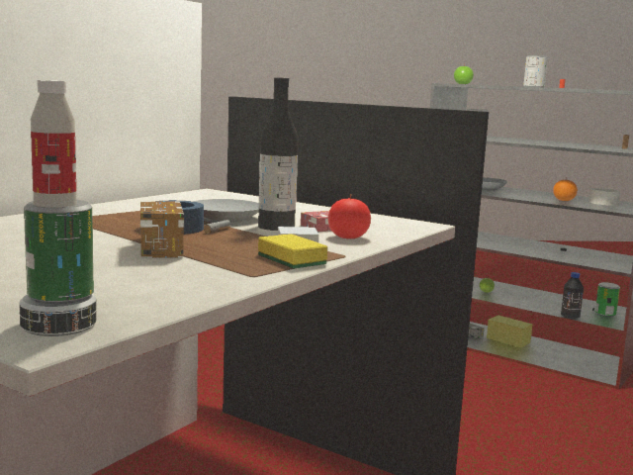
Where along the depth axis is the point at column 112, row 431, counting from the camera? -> Maybe 187.9 cm.
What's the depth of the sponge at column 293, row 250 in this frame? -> 115.5 cm or so.
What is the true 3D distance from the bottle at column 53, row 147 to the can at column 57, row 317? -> Around 18.8 cm, point to point.
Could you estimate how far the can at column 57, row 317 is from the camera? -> It's 81.3 cm away.
